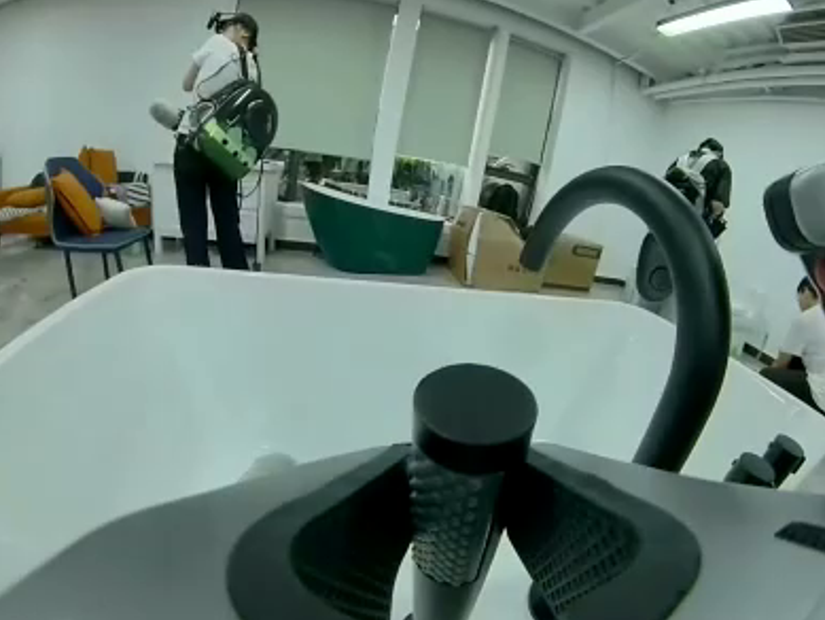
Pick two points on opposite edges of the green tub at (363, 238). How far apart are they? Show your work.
Actual size: about 100.5 cm
Edges: (309, 221), (434, 255)
Size in pixels = sqrt((434 - 309)^2 + (255 - 221)^2) = 130 px
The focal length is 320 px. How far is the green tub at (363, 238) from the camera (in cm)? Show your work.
Distance from the camera = focal length * actual size / size in pixels = 320 * 100.5 / 130 = 247.4 cm
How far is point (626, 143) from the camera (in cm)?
333.1
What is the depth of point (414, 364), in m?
0.825
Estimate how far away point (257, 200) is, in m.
2.136
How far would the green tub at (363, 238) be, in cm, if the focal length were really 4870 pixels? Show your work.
Distance from the camera = focal length * actual size / size in pixels = 4870 * 100.5 / 130 = 3764.9 cm
